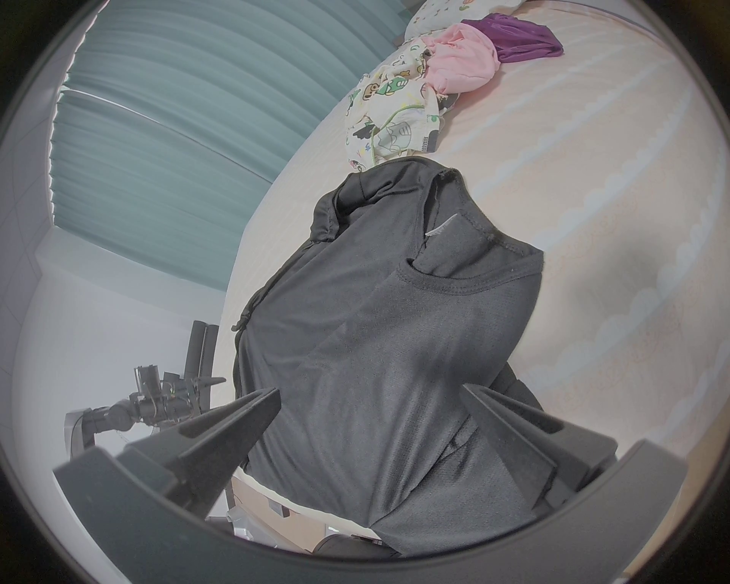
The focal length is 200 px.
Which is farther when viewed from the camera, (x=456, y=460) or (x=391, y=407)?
(x=391, y=407)

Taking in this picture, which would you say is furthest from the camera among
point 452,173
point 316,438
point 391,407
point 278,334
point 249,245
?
point 249,245

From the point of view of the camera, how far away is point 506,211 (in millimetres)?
132

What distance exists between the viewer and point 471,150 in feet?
0.553

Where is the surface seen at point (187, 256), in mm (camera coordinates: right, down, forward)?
(-1923, -397, 1668)

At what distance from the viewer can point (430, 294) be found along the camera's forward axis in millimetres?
152

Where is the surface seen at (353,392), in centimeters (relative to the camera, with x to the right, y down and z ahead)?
(-1.1, 9.5, 17.4)

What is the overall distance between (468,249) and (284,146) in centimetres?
162.8

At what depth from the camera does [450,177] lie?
6.61 inches

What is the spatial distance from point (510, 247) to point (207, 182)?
6.335ft

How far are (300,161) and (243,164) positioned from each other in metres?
0.902

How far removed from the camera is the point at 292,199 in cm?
55.9

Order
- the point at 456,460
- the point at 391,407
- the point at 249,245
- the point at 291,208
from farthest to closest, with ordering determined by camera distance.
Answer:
1. the point at 249,245
2. the point at 291,208
3. the point at 391,407
4. the point at 456,460

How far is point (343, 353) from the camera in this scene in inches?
7.77

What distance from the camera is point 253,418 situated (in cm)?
6.6

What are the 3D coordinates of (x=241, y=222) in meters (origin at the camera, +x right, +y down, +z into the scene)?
(-1.148, -0.654, 1.600)

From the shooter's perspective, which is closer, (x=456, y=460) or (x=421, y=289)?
(x=456, y=460)

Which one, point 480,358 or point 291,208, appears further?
point 291,208

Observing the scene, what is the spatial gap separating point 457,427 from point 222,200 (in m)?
1.987

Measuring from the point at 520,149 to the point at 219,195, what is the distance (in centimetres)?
193.3

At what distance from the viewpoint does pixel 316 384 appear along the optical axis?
0.707ft

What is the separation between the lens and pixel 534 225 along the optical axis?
0.113 m

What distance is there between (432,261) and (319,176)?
1.443 ft
